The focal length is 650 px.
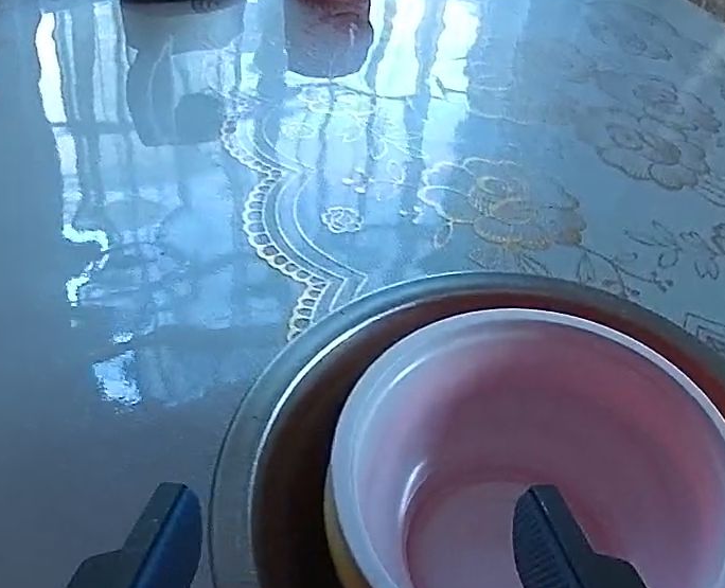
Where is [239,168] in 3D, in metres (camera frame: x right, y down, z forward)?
(-0.067, -0.069, 0.349)

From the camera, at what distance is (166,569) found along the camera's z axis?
95mm

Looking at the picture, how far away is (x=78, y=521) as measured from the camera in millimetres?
190

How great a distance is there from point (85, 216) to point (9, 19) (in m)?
0.384

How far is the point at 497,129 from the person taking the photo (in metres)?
0.415

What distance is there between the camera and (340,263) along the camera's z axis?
298mm

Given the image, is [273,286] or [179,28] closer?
[273,286]

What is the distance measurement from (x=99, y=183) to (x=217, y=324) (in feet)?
0.428

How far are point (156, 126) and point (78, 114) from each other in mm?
60

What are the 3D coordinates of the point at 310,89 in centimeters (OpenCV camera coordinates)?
(-3.6, -14.0, 43.1)

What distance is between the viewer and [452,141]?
0.395 meters

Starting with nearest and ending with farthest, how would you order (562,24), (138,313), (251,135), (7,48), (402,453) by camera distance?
(402,453) < (138,313) < (251,135) < (7,48) < (562,24)

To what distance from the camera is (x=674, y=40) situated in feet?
2.156

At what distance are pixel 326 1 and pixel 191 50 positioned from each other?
180 millimetres

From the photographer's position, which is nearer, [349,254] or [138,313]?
[138,313]

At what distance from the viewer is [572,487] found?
202 millimetres

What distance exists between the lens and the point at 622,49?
0.597 m

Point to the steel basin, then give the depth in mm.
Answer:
(252, 536), 140 mm
